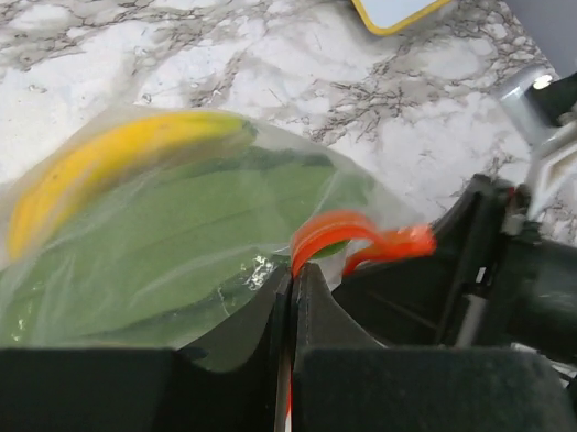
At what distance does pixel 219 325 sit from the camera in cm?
9.0

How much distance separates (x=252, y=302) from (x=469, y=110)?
16.92 inches

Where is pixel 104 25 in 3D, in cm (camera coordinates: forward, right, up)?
(37.3, -15.5, 16.1)

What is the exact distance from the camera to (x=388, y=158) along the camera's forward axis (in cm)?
40.8

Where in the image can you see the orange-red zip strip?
(335, 226)

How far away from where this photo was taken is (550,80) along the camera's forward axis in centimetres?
18.6

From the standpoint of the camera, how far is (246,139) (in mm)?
376

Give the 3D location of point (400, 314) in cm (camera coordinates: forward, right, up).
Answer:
(23.3, 6.1, -5.4)

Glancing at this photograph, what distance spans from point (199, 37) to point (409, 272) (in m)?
0.292

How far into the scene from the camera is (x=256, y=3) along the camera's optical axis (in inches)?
16.65

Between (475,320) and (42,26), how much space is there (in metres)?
0.385

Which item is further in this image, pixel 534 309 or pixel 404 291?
pixel 404 291

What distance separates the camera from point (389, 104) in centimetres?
42.9

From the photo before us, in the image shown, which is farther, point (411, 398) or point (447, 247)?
point (447, 247)

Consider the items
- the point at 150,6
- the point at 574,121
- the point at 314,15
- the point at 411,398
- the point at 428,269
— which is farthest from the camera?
the point at 314,15

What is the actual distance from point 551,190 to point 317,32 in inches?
12.34

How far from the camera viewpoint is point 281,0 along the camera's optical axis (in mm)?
433

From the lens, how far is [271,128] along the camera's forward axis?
384 mm
